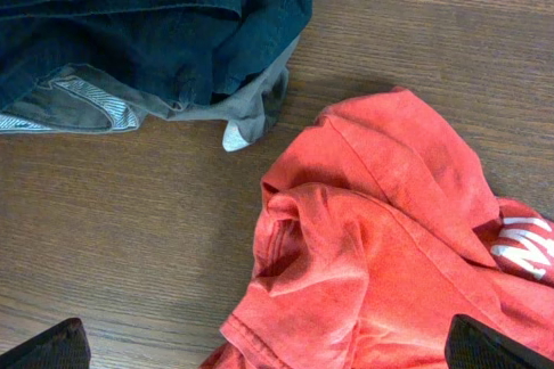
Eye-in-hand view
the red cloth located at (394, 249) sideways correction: right by 7.5 cm
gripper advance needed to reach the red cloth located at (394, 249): 11.5 cm
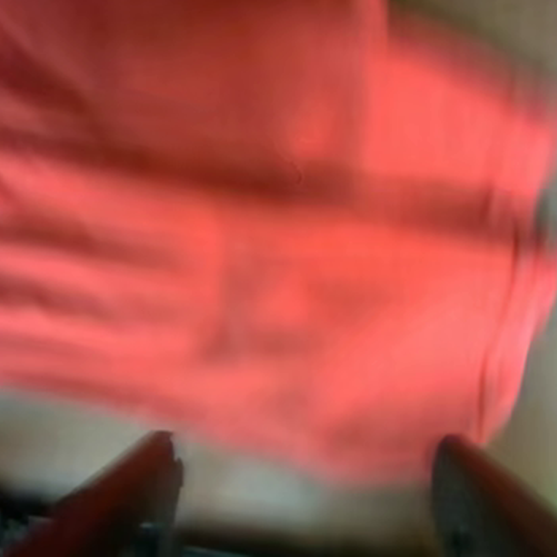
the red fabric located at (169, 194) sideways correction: left by 4.8 cm
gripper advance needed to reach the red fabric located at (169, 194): 10.5 cm
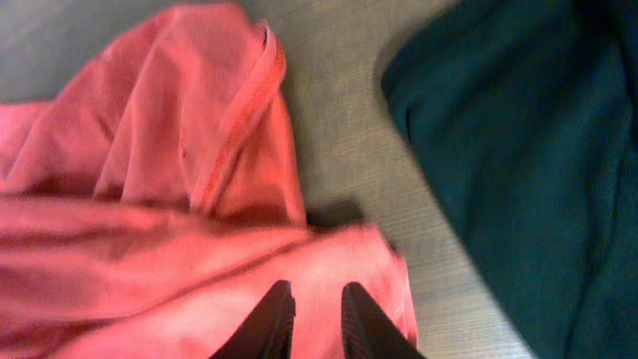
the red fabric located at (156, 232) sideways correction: left by 9.6 cm
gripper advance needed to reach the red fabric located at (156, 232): 8.9 cm
